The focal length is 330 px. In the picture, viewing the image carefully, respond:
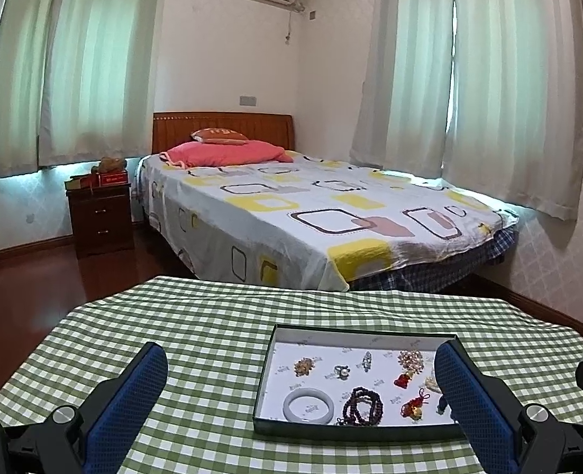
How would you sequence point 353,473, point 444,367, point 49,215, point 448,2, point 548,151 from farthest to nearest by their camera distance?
point 49,215, point 448,2, point 548,151, point 353,473, point 444,367

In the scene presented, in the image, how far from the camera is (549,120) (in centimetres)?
123.8

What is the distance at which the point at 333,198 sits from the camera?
52.54 inches

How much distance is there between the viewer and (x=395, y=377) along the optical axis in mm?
462

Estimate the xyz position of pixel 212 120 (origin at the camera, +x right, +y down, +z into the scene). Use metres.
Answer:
(-0.668, -0.984, 2.576)

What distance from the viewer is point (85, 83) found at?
1825 millimetres

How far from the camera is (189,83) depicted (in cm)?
241.6

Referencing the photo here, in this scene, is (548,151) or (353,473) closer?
(353,473)

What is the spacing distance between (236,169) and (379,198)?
0.97 meters

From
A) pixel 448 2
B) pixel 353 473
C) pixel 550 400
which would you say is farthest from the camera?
pixel 448 2

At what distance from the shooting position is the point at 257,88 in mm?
2800

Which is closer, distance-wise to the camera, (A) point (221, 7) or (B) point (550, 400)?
(B) point (550, 400)

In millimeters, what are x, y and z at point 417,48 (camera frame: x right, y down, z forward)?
(820, -1266, 1799)

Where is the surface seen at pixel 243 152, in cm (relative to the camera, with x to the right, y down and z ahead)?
(-35.1, -62.0, 231.7)

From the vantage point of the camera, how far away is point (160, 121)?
230.0cm

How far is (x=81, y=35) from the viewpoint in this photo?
1632 millimetres

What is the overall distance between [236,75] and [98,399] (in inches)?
118.03

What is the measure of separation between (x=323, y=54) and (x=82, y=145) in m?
2.14

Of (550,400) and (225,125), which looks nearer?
(550,400)

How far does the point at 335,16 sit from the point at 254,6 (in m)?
0.75

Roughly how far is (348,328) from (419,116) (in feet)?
5.85

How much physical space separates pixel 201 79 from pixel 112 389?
285.0 cm

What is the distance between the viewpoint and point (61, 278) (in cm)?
163.5
